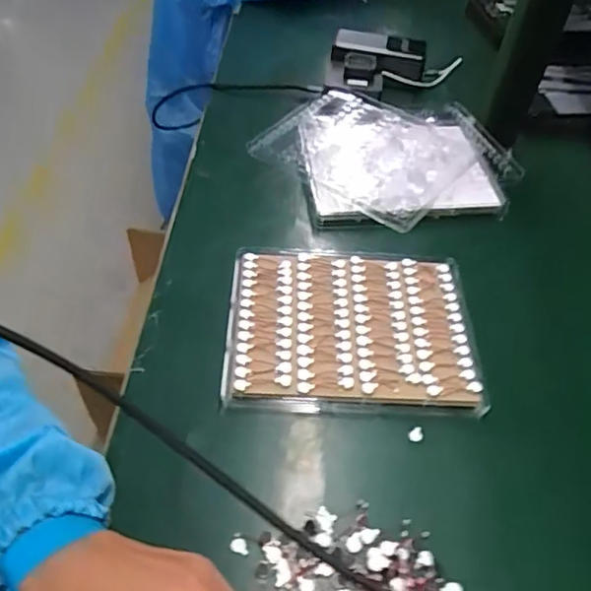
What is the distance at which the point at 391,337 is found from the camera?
19.12 inches

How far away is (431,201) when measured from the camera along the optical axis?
1.961 feet

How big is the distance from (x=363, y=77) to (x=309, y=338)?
17.02 inches

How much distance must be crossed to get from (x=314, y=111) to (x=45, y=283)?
49.04 inches

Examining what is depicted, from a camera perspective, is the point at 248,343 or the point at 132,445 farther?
the point at 248,343

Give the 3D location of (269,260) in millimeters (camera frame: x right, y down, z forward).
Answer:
(-25, -33, 538)

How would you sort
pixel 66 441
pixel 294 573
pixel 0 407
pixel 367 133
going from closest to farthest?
pixel 66 441
pixel 0 407
pixel 294 573
pixel 367 133

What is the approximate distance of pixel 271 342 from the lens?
0.472 m

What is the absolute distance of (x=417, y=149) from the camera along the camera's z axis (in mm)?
651

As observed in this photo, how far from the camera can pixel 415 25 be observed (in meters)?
1.048

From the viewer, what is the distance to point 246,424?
452mm

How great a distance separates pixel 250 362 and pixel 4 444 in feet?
0.647

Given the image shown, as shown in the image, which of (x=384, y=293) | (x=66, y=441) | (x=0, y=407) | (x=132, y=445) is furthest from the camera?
(x=384, y=293)

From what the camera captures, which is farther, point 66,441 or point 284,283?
point 284,283

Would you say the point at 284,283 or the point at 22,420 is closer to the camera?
the point at 22,420

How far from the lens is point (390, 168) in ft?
2.025

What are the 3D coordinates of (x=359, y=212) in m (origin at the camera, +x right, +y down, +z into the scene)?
(0.066, -0.087, 0.588)

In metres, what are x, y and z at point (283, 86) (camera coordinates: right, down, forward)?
(-0.017, -0.289, 0.777)

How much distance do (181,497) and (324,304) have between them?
0.202 m

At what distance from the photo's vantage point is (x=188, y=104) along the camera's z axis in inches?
47.17

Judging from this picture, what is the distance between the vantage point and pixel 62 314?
65.45 inches

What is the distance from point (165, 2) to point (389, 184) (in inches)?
31.22

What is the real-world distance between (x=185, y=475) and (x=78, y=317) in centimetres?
138.3
